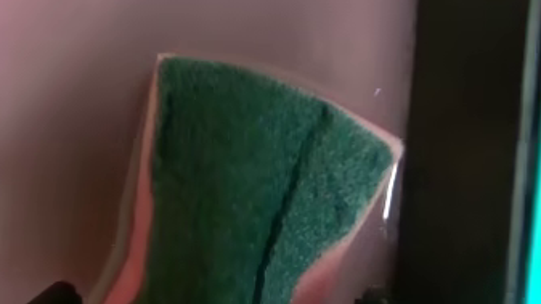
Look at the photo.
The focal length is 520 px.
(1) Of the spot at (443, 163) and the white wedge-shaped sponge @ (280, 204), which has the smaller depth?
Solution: The camera can't see the white wedge-shaped sponge from here.
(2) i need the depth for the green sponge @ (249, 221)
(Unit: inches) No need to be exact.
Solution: Approx. 4 inches
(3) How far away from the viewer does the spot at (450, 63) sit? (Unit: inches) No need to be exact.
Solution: Approx. 5 inches
